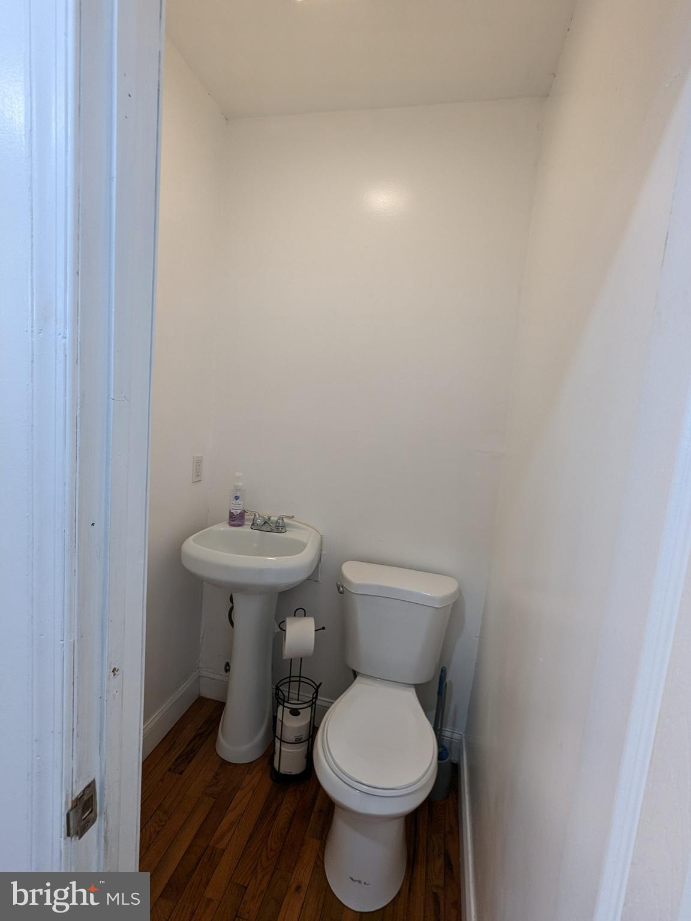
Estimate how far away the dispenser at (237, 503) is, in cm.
171.3
